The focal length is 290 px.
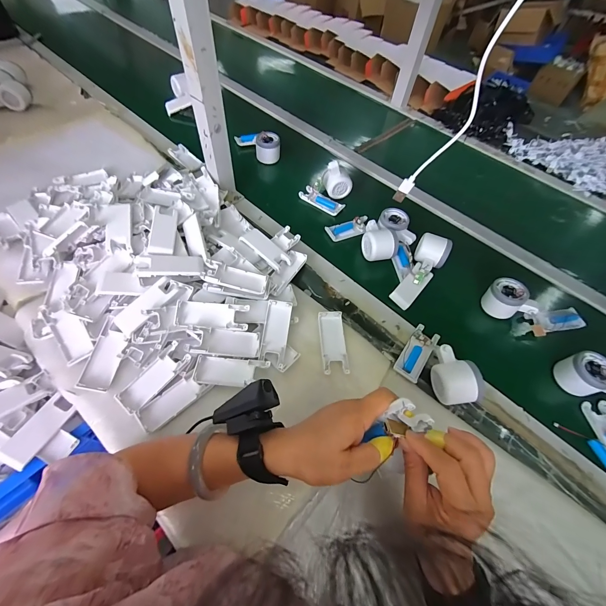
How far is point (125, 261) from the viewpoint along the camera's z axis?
47.6 cm

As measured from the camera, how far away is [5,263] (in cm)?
49.4

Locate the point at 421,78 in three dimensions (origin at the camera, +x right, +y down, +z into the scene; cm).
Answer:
(38.7, -73.2, 96.0)

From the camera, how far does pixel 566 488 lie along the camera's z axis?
390 mm

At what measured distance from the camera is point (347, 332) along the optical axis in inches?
18.90

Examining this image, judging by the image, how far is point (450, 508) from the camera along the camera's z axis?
24.0cm

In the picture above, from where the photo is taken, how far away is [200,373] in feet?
1.377

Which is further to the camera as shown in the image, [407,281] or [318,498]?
[407,281]

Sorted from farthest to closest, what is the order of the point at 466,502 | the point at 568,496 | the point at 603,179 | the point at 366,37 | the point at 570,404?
the point at 366,37, the point at 603,179, the point at 570,404, the point at 568,496, the point at 466,502

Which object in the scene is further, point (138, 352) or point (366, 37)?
point (366, 37)

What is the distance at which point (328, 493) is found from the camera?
37.2 centimetres

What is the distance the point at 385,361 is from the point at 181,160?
0.656 metres

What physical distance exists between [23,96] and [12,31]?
49.1 cm

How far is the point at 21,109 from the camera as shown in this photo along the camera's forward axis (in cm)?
77.4

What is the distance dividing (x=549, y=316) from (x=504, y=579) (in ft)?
1.374

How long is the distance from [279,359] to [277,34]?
54.27 inches

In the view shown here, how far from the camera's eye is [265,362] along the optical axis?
42.3 centimetres

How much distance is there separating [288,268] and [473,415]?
0.377m

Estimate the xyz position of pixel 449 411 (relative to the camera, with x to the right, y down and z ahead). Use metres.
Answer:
(0.217, 0.161, 0.435)

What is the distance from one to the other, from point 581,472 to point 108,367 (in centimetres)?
68.1

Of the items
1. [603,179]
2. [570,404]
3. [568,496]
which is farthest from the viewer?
[603,179]

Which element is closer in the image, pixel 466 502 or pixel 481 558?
pixel 466 502

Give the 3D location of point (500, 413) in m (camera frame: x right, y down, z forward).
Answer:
(0.293, 0.164, 0.436)
